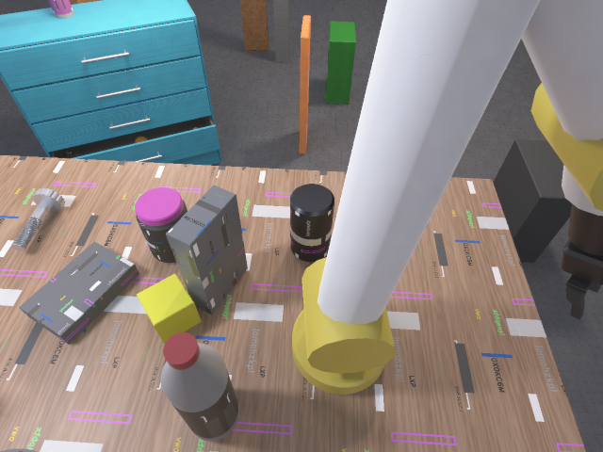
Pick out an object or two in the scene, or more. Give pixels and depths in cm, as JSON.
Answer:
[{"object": "jar", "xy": [159, 219], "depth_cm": 58.9}, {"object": "bolt", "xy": [45, 206], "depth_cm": 70.6}, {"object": "bottle", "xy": [199, 387], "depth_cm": 38.8}, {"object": "can", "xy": [311, 221], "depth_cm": 59.3}]

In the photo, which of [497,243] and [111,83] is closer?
[497,243]

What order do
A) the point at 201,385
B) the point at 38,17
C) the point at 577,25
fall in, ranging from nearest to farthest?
the point at 577,25 → the point at 201,385 → the point at 38,17

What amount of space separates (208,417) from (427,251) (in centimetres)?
43.5

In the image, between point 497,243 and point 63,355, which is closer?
point 63,355

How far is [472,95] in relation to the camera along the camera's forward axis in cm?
23.2

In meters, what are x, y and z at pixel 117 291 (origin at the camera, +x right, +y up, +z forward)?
(-0.281, -0.100, 0.624)

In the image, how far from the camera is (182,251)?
1.647 feet

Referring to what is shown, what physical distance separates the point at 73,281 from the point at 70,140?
1309mm

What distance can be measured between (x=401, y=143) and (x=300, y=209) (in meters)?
0.333

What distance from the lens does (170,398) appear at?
1.300ft

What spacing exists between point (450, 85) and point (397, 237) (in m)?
0.135

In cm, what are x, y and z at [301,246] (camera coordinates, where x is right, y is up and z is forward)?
(-0.1, -3.2, 64.4)

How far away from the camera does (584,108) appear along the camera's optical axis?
0.915ft

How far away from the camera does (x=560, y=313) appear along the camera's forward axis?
1.570 metres

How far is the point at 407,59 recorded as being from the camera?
22.6 cm

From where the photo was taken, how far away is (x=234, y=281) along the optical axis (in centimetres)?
63.5

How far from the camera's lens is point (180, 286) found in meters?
0.574
